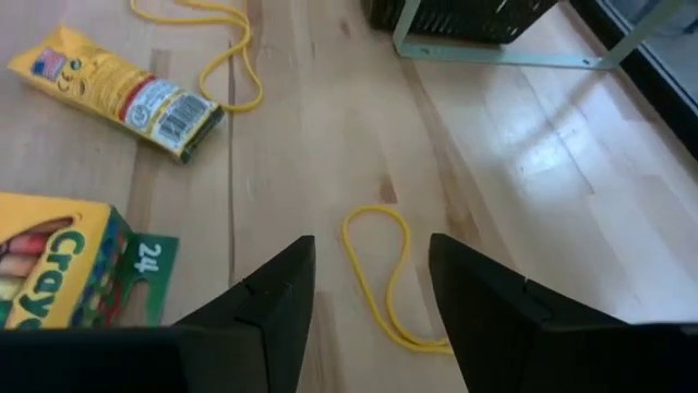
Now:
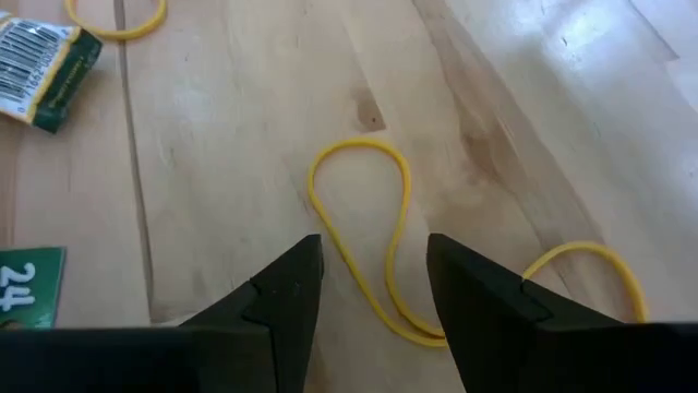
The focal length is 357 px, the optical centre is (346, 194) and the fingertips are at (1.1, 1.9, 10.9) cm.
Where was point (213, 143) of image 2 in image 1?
[282, 190]
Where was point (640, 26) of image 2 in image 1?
[573, 169]
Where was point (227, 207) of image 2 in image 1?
[287, 234]
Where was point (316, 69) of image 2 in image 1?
[355, 155]
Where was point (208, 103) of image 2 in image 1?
[282, 163]
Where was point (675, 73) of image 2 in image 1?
[592, 204]
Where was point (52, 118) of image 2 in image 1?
[188, 154]
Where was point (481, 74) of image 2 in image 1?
[463, 179]
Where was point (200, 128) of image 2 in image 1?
[274, 178]
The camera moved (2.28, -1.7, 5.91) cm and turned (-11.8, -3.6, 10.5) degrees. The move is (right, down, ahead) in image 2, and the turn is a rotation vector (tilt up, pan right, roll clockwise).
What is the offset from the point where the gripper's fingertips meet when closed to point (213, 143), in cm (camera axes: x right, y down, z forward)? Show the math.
Match in image 1: (282, 190)
Lens distortion: small
Without the rotation = (282, 190) rotated by (11.8, 3.6, -10.5) degrees = (297, 126)
Disparity in x = 297 - 213 = 84 px
Pixels from centre = 297 - 346 = -49 px
Depth = (focal length * move right - pixels from centre * move ahead) / disparity = (357 * 2.28 - (-49) * 5.91) / 84 = (813.96 - (-289.59)) / 84 = 1103.55 / 84 = 13.1 cm
Right of the camera = (x - centre x) * depth / focal length = (213 - 346) * 13.1 / 357 = -4.9 cm
Down from the camera = (y - centre y) * depth / focal length = (143 - 194) * 13.1 / 357 = -1.9 cm
Offset = (right, down, depth) - fingertips = (-4.9, -1.9, 13.1) - (1.1, 1.9, 10.9) = (-6.0, -3.8, 2.2) cm
Would the fingertips close on that exact spot? no
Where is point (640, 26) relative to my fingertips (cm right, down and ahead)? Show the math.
Match in image 1: (573, 169)
Lens distortion: small
Without the rotation = (573, 169) rotated by (11.8, 3.6, -10.5) degrees = (602, 42)
Disparity in x = 602 - 640 = -38 px
Pixels from centre = 602 - 346 = 256 px
Depth = (focal length * move right - pixels from centre * move ahead) / disparity = (357 * 2.28 - 256 * 5.91) / (-38) = (813.96 - 1512.96) / (-38) = -699 / (-38) = 18.4 cm
Right of the camera ~ 15.4 cm
Down from the camera ~ -8.7 cm
Offset = (right, down, depth) - fingertips = (15.4, -8.7, 18.4) - (1.1, 1.9, 10.9) = (14.3, -10.6, 7.5) cm
Would the fingertips close on that exact spot? no
